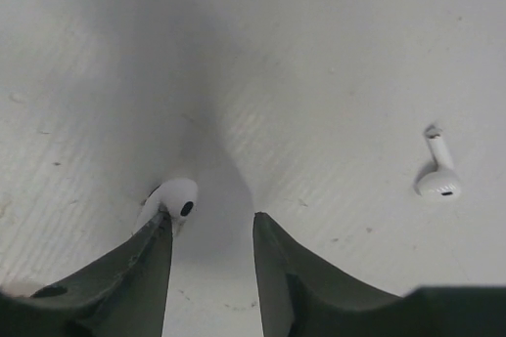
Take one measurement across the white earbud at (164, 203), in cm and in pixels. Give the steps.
True size ≈ 2.1 cm
Edges: (143, 206), (197, 200)
Size in the image = √((197 - 143)² + (206 - 200)²) = 54 px
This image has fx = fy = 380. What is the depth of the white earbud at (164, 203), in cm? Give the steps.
Depth = focal length · true size / size in the image = 380 · 2.1 / 54 = 14.8 cm
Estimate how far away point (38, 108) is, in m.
0.128
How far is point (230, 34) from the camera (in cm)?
13.1
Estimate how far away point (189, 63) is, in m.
0.132
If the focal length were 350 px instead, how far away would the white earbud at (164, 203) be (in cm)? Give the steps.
Depth = focal length · true size / size in the image = 350 · 2.1 / 54 = 13.6 cm
